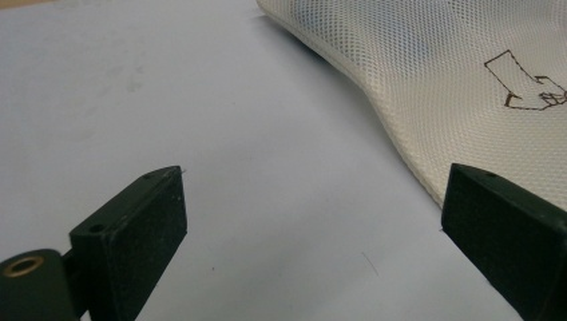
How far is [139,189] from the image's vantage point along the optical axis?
0.077 metres

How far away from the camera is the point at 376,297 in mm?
142

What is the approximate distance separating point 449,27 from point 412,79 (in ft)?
0.258

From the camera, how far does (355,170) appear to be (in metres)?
0.187

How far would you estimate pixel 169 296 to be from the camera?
0.141m

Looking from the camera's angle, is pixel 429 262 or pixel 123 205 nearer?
pixel 123 205

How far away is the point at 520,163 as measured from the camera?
0.186m

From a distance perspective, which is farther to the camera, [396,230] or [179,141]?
[179,141]

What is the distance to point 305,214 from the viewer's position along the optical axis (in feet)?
0.551

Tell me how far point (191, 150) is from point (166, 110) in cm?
4.6

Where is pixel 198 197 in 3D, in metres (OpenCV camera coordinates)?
(-0.051, 0.022, 0.174)

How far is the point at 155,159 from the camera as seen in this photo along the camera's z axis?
0.190 metres

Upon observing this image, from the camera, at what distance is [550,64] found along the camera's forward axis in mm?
251

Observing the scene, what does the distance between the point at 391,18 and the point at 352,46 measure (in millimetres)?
53

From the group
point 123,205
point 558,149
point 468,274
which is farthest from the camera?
point 558,149

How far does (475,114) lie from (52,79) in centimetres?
33.5

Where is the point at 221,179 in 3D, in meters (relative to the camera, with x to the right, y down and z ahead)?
(-0.039, 0.012, 0.181)
